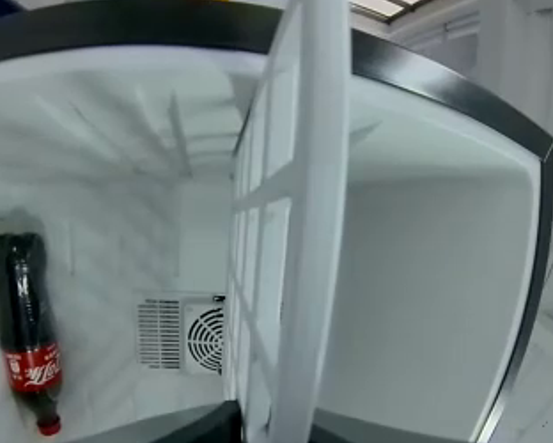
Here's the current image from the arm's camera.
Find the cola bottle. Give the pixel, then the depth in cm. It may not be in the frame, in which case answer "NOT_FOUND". 25,332, 17.8 cm
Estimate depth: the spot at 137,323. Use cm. 25.8 cm.
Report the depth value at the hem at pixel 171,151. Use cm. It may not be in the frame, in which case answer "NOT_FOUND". NOT_FOUND
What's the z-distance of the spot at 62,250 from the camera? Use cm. 23.2 cm.
